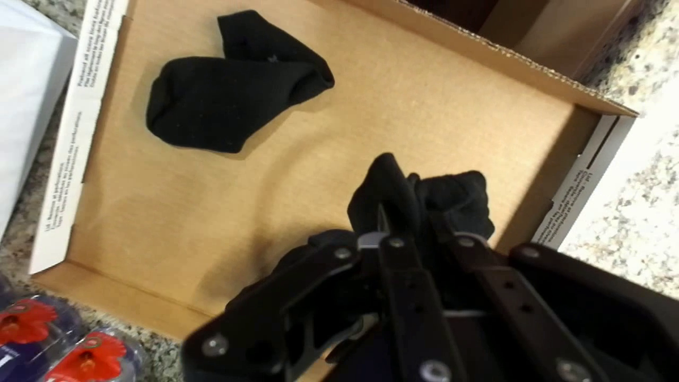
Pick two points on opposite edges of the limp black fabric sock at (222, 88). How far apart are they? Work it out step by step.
Actual size: about 13.9 cm
Opposite edges: (156, 135), (294, 38)
Apparent size = sqrt((294 - 156)^2 + (135 - 38)^2) = 169 px
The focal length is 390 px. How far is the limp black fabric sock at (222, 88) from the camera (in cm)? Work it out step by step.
Distance = focal length * actual size / apparent size = 390 * 13.9 / 169 = 32.1 cm
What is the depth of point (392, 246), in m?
0.123
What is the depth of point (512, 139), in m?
0.325
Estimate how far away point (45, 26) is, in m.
0.286
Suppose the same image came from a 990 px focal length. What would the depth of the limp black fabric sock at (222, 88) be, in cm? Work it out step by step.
Distance = focal length * actual size / apparent size = 990 * 13.9 / 169 = 81.4 cm
